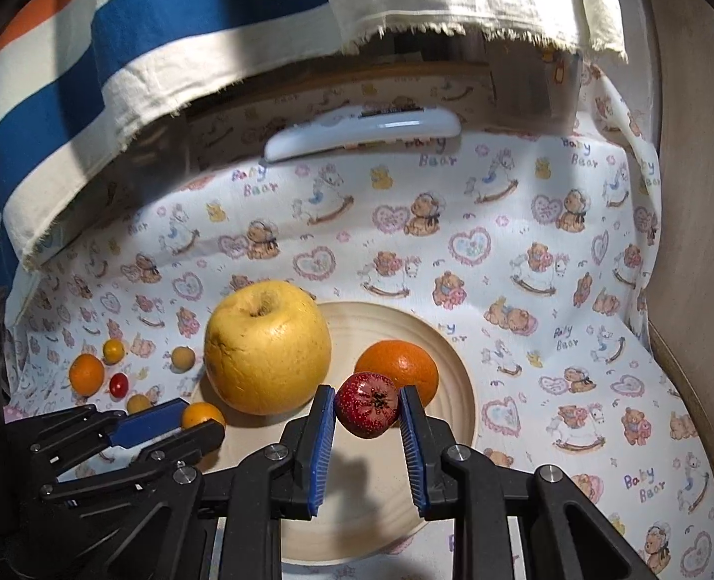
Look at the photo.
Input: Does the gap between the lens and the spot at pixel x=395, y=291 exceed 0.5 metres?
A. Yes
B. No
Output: B. No
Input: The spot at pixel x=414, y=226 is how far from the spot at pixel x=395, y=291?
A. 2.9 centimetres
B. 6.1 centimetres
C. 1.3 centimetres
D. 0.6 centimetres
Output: B. 6.1 centimetres
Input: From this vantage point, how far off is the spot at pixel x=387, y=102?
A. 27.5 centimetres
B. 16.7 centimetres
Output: A. 27.5 centimetres
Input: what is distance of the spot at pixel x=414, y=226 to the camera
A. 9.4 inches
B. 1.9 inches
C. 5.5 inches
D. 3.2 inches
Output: A. 9.4 inches
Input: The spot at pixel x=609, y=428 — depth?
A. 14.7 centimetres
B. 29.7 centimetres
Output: A. 14.7 centimetres
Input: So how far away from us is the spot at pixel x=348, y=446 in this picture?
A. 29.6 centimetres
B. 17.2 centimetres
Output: B. 17.2 centimetres
